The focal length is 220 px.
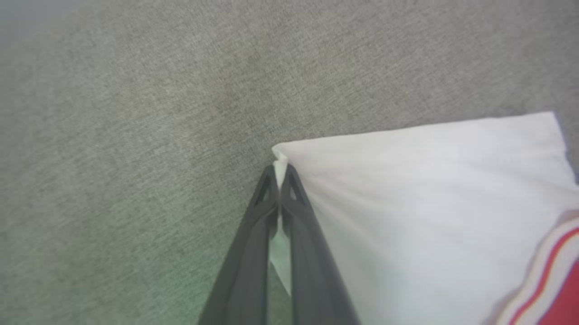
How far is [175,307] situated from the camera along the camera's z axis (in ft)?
0.297

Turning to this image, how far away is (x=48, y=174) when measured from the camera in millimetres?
94

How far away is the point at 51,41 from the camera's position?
3.82 inches

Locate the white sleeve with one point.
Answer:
(407, 203)

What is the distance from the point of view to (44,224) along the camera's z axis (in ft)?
0.307

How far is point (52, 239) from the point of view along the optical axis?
93mm

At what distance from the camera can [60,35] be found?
0.098 metres

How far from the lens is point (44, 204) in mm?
94
